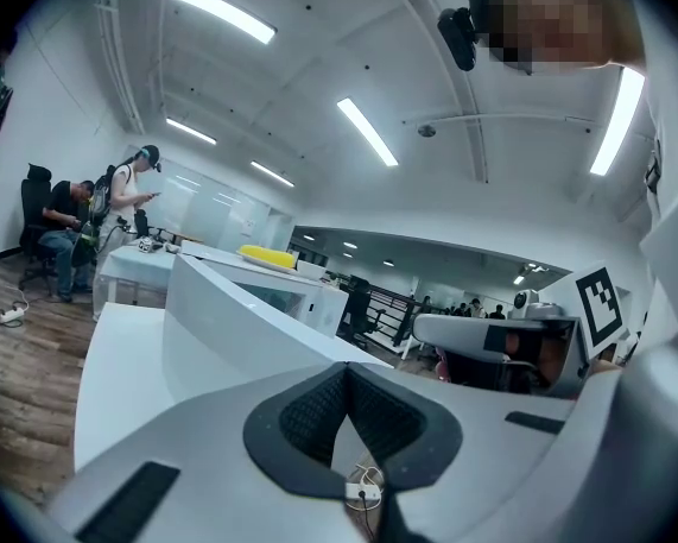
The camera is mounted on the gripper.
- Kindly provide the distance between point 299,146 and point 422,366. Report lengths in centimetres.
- roughly 550.9 cm
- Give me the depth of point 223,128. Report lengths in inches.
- roughly 134.3 in
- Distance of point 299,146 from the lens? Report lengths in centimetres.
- roughly 398.5 cm
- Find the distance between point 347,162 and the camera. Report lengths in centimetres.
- roughly 402.6 cm
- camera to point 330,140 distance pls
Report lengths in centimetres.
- roughly 344.4 cm
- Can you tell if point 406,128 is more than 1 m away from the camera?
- yes
